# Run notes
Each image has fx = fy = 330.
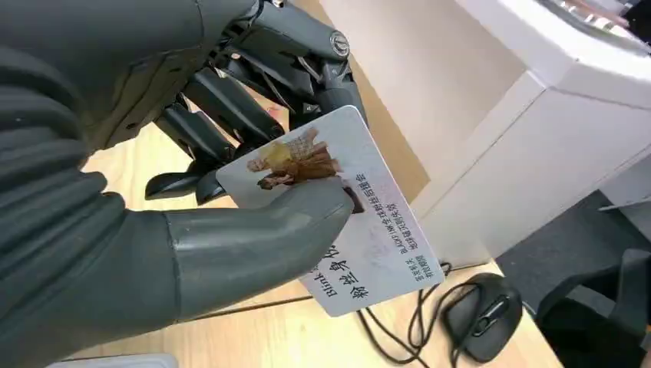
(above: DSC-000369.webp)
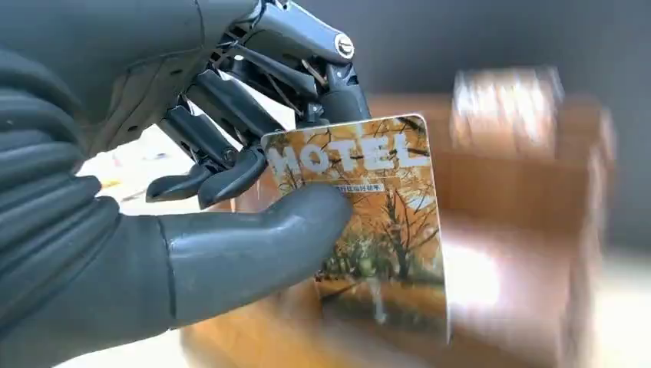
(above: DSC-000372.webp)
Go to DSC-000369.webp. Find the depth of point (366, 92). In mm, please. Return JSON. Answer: {"value_mm": 549}
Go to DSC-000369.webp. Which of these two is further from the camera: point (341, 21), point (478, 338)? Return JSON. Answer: {"value": "point (341, 21)"}
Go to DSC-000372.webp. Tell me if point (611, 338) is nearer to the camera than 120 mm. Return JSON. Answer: {"value": false}
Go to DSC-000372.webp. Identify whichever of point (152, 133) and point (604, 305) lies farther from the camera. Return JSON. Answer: {"value": "point (152, 133)"}
